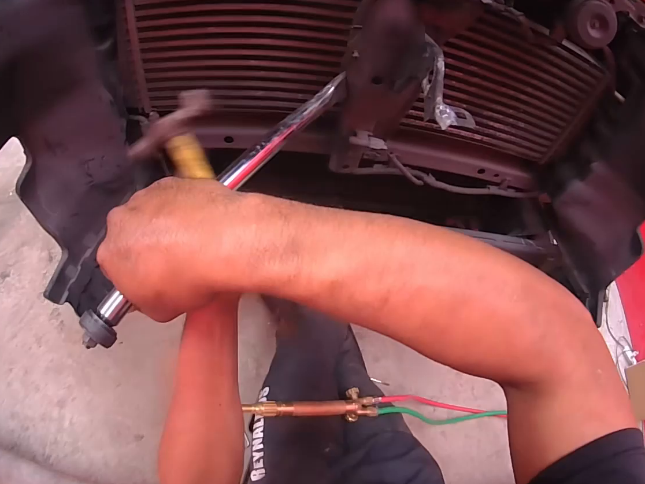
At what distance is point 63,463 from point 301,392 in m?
0.831

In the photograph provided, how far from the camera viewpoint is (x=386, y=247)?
7.21 inches

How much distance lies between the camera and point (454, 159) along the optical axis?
52.4 centimetres

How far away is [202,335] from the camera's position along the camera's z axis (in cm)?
30.6

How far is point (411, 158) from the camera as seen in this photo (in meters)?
0.525

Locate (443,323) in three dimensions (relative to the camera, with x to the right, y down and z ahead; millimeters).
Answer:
(65, 43, 180)

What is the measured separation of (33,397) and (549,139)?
1.457 metres

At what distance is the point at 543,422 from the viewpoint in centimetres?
15.4

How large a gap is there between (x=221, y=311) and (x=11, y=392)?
111.5 centimetres

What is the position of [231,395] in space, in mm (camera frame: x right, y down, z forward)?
(-93, 152, 322)

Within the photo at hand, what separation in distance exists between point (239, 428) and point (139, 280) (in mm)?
214

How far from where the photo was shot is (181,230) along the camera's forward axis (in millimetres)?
190

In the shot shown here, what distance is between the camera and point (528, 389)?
0.179m

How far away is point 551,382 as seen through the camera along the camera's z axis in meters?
0.161

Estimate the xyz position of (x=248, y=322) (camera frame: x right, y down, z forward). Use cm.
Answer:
(-21.3, 22.4, 97.2)

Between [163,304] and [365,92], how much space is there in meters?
0.288

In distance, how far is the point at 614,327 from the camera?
1.216 metres
